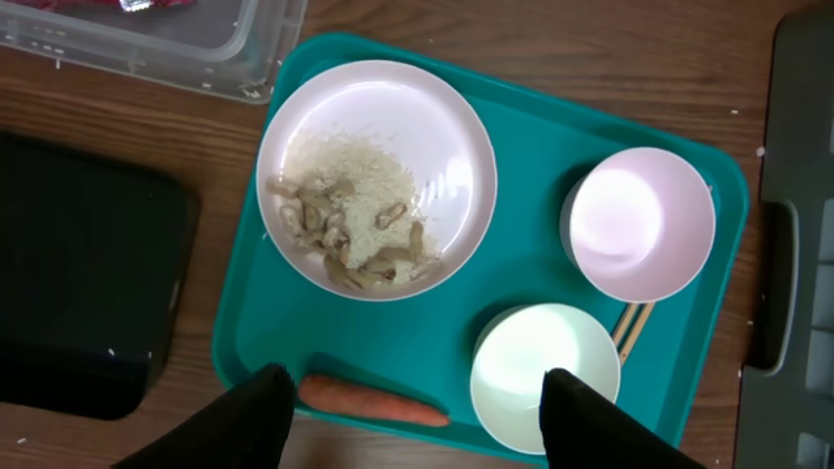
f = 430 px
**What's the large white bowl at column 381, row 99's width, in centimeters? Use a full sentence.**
For the large white bowl at column 381, row 99, the width is 18.6 cm.

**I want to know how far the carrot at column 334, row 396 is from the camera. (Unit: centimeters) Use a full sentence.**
Relative to the camera, the carrot at column 334, row 396 sits at a depth of 32.9 cm.

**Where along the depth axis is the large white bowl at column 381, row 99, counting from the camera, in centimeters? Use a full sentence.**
The z-distance from the camera to the large white bowl at column 381, row 99 is 33.7 cm.

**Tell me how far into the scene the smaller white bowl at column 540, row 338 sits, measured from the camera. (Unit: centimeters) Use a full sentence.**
The depth of the smaller white bowl at column 540, row 338 is 36.0 cm.

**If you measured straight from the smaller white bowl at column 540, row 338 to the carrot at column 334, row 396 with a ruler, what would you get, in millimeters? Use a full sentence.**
Measured point to point, the smaller white bowl at column 540, row 338 and the carrot at column 334, row 396 are 176 mm apart.

